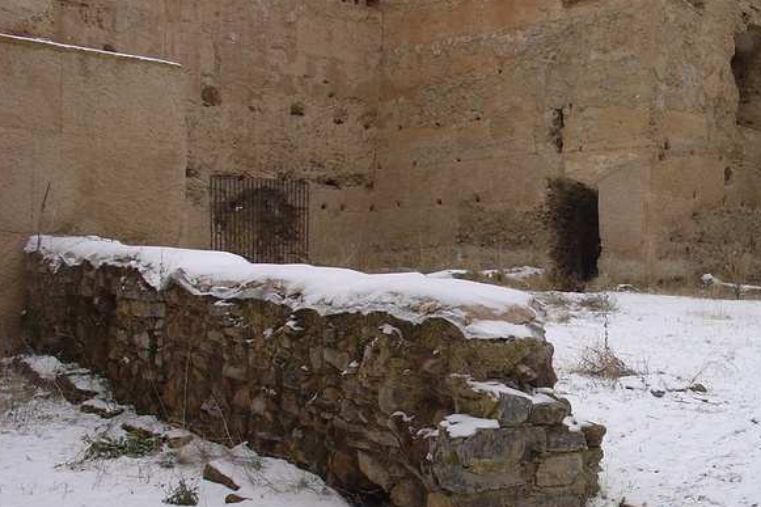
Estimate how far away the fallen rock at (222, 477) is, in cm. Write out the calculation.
Edge pixels: (203, 467), (238, 490)
True size ≈ 23.2 cm
Apparent size = √((238 − 203)² + (490 − 467)²) = 42 px
Focal length ≈ 920 px
Depth = focal length × true size ÷ apparent size = 920 × 23.2 ÷ 42 = 508.2 cm
